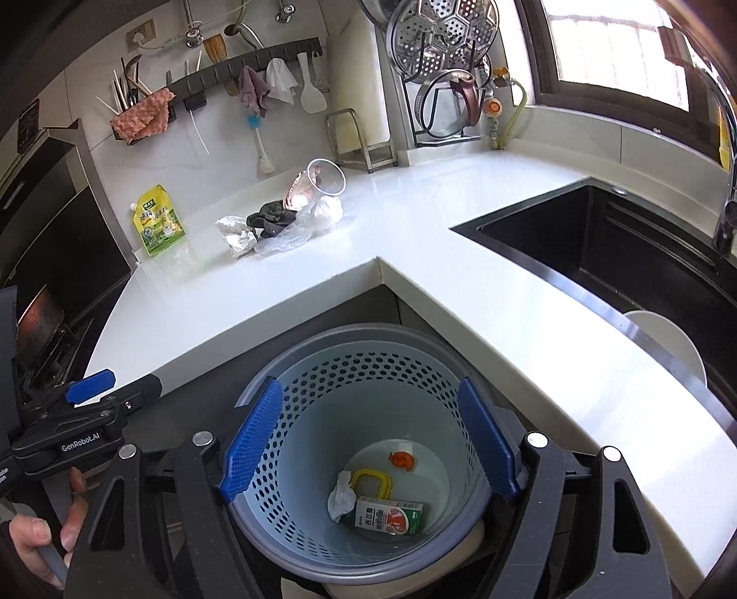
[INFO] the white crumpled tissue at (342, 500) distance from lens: 13.9 inches
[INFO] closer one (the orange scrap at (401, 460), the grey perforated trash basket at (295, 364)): the grey perforated trash basket
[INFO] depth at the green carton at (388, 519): 13.4 inches
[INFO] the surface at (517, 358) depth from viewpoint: 6.7 inches
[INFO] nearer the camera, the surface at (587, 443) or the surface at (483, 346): the surface at (587, 443)
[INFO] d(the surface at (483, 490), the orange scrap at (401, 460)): 11.3 inches
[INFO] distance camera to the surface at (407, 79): 18.2 inches
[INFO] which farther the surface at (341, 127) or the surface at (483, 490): the surface at (341, 127)
